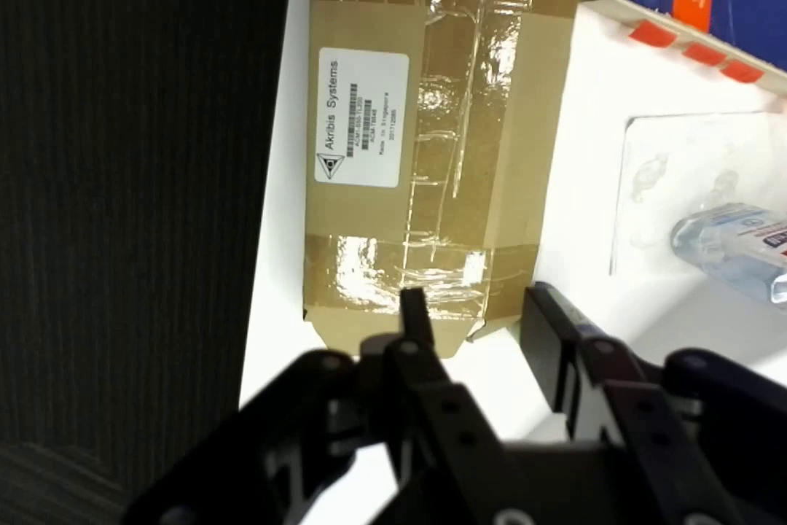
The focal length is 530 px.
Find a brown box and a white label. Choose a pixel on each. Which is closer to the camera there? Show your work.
Brown box: pixel (425, 219), depth ≈ 34.6 cm
White label: pixel (363, 75), depth ≈ 30.3 cm
Depths: 30.3 < 34.6
Closer: white label
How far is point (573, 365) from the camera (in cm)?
12.9
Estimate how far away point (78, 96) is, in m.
1.063
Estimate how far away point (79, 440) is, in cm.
133.3
